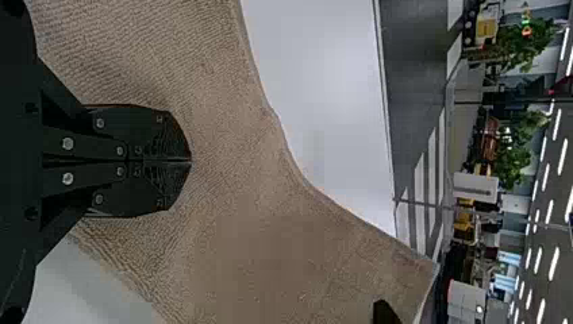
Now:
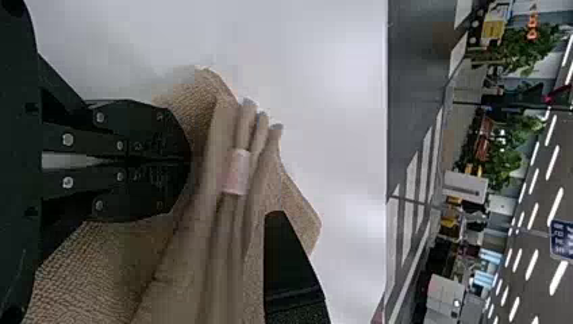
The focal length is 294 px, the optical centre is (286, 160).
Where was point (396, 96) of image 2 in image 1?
[396, 99]
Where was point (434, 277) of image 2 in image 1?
[453, 283]
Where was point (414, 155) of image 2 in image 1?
[420, 158]
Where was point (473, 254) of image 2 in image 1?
[491, 257]
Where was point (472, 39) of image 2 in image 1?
[467, 40]
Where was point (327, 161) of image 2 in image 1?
[323, 138]
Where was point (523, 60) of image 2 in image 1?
[521, 56]
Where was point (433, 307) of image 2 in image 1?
[454, 314]
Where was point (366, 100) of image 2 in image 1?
[361, 76]
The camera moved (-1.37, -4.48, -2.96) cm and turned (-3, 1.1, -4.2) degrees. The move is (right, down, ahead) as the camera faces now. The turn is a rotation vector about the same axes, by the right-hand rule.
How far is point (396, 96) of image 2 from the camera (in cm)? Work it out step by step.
Match in image 1: (396, 99)
Lens distortion: small
With the camera's turn undone = (396, 99) rotated by (3, -1.1, 4.2) degrees = (396, 91)
Shift in y = 91 - 96 = -5 px, too small to triangulate
Depth by eye ≈ 344.7 cm
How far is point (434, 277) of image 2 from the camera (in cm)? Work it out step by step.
Match in image 1: (453, 283)
Lens distortion: small
With the camera's turn undone = (453, 283) rotated by (3, -1.1, 4.2) degrees = (434, 275)
Shift in y = 275 - 277 = -2 px, too small to triangulate
Depth by eye ≈ 753.3 cm
